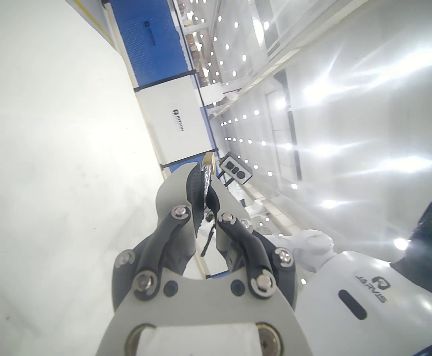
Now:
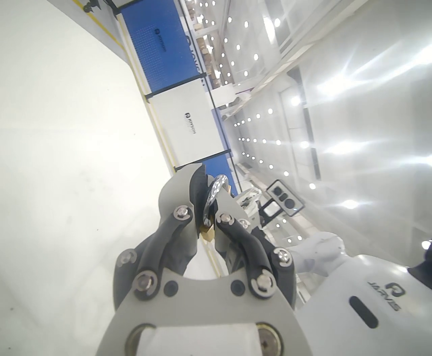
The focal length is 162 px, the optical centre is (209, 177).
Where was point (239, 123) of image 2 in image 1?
[226, 123]
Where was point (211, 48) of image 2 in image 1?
[200, 45]
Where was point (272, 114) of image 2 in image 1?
[258, 115]
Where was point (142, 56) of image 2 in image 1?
[130, 48]
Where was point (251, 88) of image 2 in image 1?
[238, 88]
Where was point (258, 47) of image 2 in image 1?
[246, 48]
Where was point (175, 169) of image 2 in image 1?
[162, 166]
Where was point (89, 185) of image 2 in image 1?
[85, 180]
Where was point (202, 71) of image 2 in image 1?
[192, 68]
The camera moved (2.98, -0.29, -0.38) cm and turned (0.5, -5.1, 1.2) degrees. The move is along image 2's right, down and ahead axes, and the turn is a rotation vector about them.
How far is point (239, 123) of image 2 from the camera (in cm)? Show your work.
Same point in image 1: (226, 123)
Lens distortion: small
Without the rotation = (226, 123) rotated by (-0.5, 5.1, -1.2) degrees = (240, 123)
Disparity in x = 240 − 239 = 1 px, too small to triangulate
Depth by eye ≈ 817.7 cm
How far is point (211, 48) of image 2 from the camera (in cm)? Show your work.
Same point in image 1: (200, 45)
Lens distortion: too large to triangulate
Depth by eye ≈ 742.3 cm
